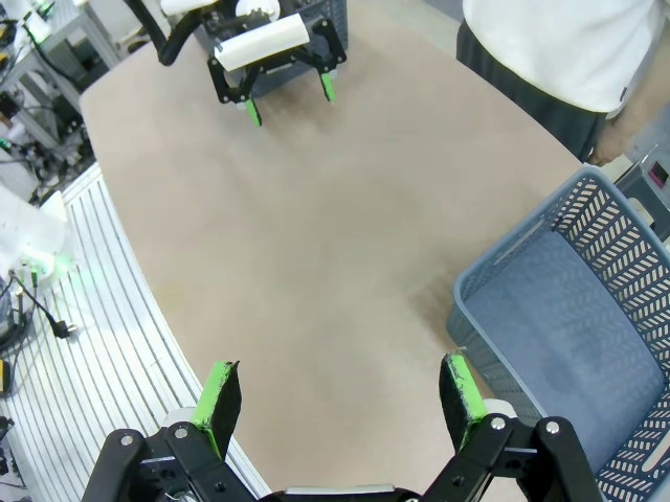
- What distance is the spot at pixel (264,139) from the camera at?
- 540 millimeters
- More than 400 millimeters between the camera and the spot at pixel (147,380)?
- yes
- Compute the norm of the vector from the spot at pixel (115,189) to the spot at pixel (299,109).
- 331 millimeters
